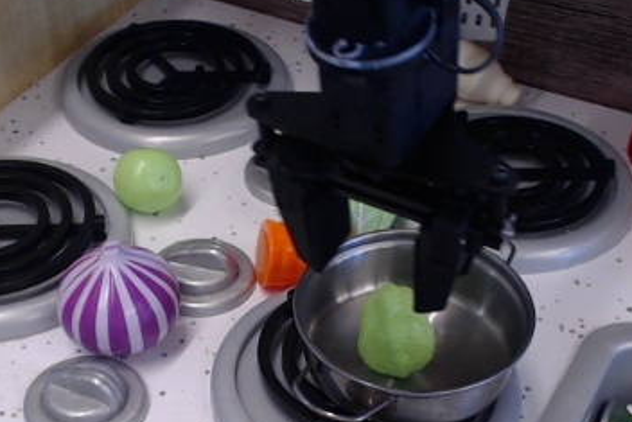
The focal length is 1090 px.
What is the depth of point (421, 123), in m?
0.366
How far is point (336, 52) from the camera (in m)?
0.333
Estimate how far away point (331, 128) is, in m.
0.364
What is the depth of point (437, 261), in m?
0.378
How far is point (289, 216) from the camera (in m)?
0.408
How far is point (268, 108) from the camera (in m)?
0.389
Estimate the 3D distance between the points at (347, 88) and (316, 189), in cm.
6.7
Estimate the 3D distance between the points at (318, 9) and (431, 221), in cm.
8.1
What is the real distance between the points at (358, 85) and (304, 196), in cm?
6.7
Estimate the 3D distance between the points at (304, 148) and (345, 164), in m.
0.031
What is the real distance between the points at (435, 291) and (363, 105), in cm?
7.8
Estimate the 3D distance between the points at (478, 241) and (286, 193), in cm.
7.3
